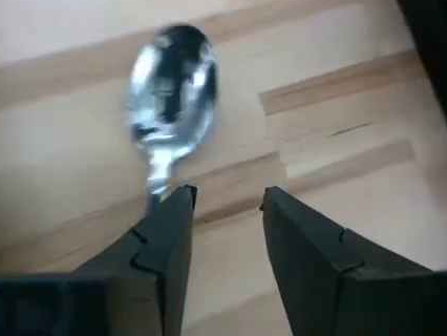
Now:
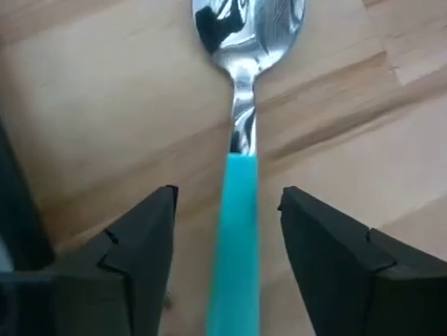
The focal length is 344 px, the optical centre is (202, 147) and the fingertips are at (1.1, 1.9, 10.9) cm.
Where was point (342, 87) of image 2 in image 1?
[240, 177]
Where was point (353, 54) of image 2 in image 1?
[251, 151]
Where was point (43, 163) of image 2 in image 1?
out of view
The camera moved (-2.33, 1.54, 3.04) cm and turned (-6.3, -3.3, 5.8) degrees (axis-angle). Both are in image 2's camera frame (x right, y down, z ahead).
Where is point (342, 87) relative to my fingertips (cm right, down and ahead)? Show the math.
Same point in image 1: (240, 177)
Lens distortion: small
With the camera's turn undone = (240, 177) rotated by (6.3, 3.3, -5.8) degrees = (261, 134)
Parallax in x = 261 - 342 = -81 px
Pixels from centre = 261 - 202 = 59 px
Depth = (focal length × move right - pixels from centre × move ahead) / parallax = (344 × (-2.33) - 59 × 3.04) / (-81) = (-801.52 - 179.36) / (-81) = -980.88 / (-81) = 12.1 cm
Right of the camera = (x - centre x) × depth / focal length = (342 - 202) × 12.1 / 344 = 4.9 cm
Down from the camera = (y - centre y) × depth / focal length = (87 - 147) × 12.1 / 344 = -2.1 cm
Offset = (right, down, depth) - fingertips = (4.9, -2.1, 12.1) - (1.1, 1.9, 10.9) = (3.8, -4.0, 1.2) cm
If I closed now, would that point be between the fingertips? no
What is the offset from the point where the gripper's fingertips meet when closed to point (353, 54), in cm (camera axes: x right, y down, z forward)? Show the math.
Same point in image 1: (251, 151)
Lens distortion: small
With the camera's turn undone = (251, 151) rotated by (6.3, 3.3, -5.8) degrees = (270, 107)
Parallax in x = 270 - 353 = -83 px
Pixels from centre = 270 - 202 = 68 px
Depth = (focal length × move right - pixels from centre × move ahead) / parallax = (344 × (-2.33) - 68 × 3.04) / (-83) = (-801.52 - 206.72) / (-83) = -1008.24 / (-83) = 12.1 cm
Right of the camera = (x - centre x) × depth / focal length = (353 - 202) × 12.1 / 344 = 5.3 cm
Down from the camera = (y - centre y) × depth / focal length = (54 - 147) × 12.1 / 344 = -3.3 cm
Offset = (right, down, depth) - fingertips = (5.3, -3.3, 12.1) - (1.1, 1.9, 10.9) = (4.2, -5.2, 1.2) cm
If I closed now, would that point be between the fingertips? no
